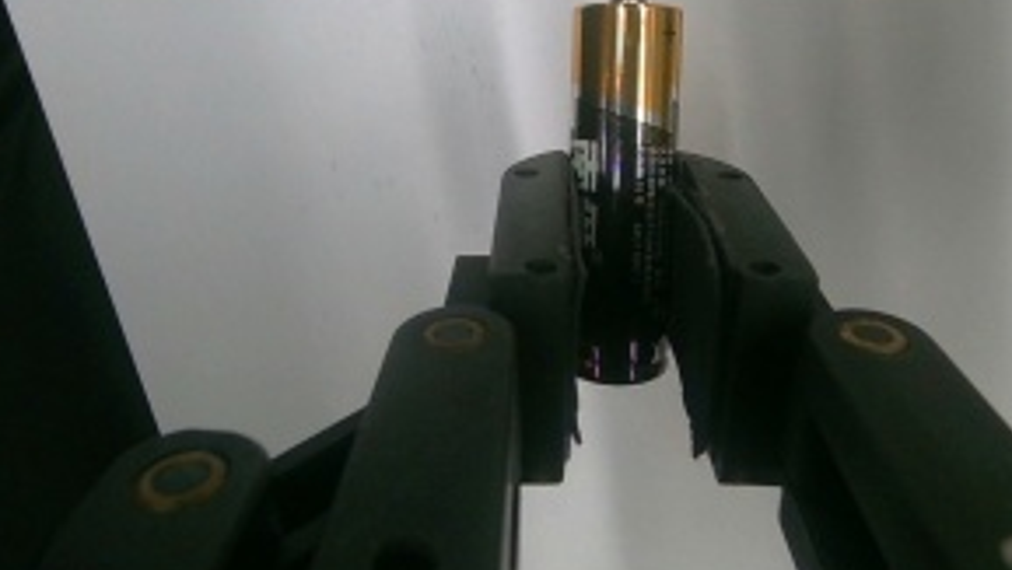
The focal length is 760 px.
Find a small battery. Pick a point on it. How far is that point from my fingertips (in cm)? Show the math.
Where the fingertips would meet: at (619, 243), depth ≈ 11.2 cm
Small battery: at (628, 29), depth ≈ 9.6 cm
Ahead = object depth - fingertip depth = 9.6 - 11.2 = -1.6 cm
Right of the fingertips ≈ 0.0 cm
Down from the fingertips ≈ -2.8 cm
Straight-line distance = sqrt(ahead^2 + right^2 + down^2) = sqrt((-1.6)^2 + 0.0^2 + (-2.8)^2) = 3.2 cm
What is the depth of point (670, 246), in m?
0.103
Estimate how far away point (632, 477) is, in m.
0.171
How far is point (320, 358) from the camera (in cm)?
16.2
